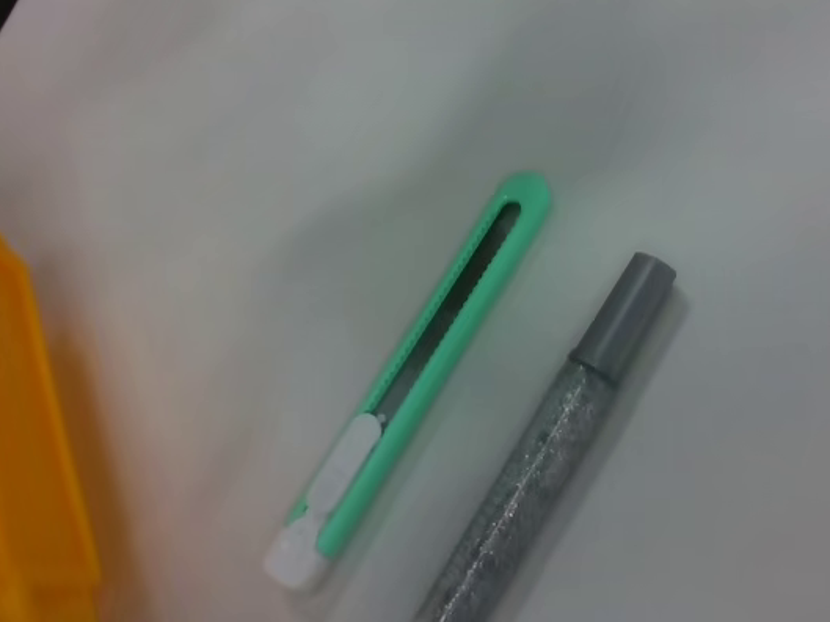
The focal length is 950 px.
Measured from the camera, the green art knife at (425,380) is 25.6 centimetres away.
The length of the green art knife at (425,380) is about 12.9 centimetres.
The camera is separated from the grey glue stick at (551,481) by 23.2 centimetres.
In the real scene, the grey glue stick at (551,481) and the green art knife at (425,380) are separated by 4.3 centimetres, point to point.
The span of the green art knife at (425,380) from edge to edge is 1.6 centimetres.
